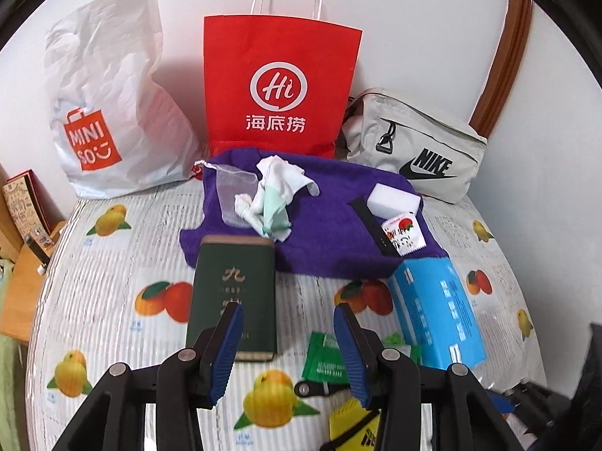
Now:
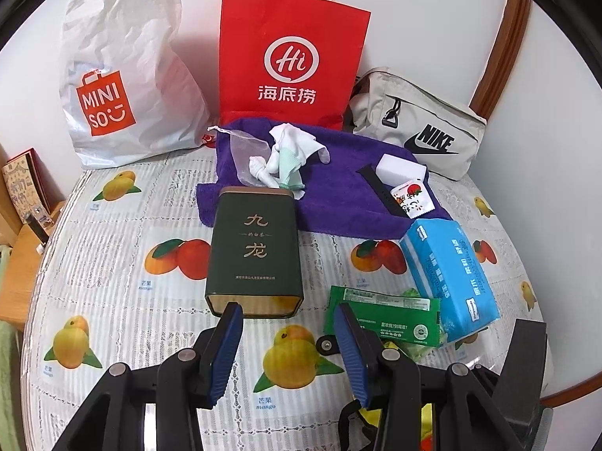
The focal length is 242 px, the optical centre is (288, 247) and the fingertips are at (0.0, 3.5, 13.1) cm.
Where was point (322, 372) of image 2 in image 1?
[298, 414]
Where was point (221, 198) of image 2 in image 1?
[201, 248]
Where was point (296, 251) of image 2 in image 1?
[272, 306]
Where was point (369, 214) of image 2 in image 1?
[355, 256]
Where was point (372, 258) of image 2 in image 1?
[357, 299]
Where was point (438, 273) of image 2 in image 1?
[422, 318]
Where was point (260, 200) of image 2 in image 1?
[239, 251]
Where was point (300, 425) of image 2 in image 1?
out of view
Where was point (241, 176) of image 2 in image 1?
[225, 217]
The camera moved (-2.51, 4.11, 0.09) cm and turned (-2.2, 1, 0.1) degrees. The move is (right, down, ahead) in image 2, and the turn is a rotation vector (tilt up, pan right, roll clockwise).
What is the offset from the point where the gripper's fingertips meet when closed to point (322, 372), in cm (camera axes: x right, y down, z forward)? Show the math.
Same point in image 1: (298, 414)
Lens distortion: too large to triangulate
Depth by eye ~ 20.8 cm
Right of the camera ~ 3.2 cm
Down from the camera ~ 12.0 cm
Offset = (right, down, depth) - fingertips = (3.2, 12.0, 20.8) - (0.0, 3.5, 13.1) = (3.2, 8.5, 7.7) cm
Would closing now pinch that exact spot? no
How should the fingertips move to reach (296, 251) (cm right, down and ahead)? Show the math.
Same point in image 1: (272, 306)
Lens distortion: small
Without the rotation = (272, 306) rotated by (2.2, -1, -0.1) degrees = (268, 296)
Disparity in y = 296 - 251 = 45 px
Pixels from centre = 296 - 247 = 49 px
Depth = (focal length * move down - pixels from centre * move ahead) / disparity = (242 * 4.11 - 49 * 0.09) / 45 = (994.62 - 4.41) / 45 = 990.21 / 45 = 22.0 cm
Right of the camera = (x - centre x) * depth / focal length = (296 - 288) * 22.0 / 242 = 0.7 cm
Down from the camera = (y - centre y) * depth / focal length = (251 - 247) * 22.0 / 242 = 0.4 cm
Offset = (right, down, depth) - fingertips = (0.7, 0.4, 22.0) - (0.0, 3.5, 13.1) = (0.7, -3.1, 8.9) cm
Would closing now pinch that exact spot? no
